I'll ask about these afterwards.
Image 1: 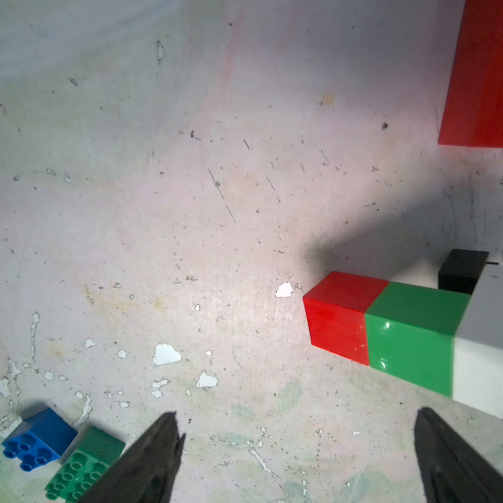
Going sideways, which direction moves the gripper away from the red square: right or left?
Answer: left
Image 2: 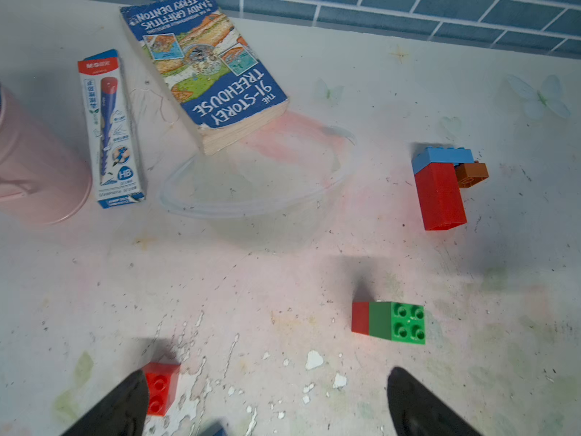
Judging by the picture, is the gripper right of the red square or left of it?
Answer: right
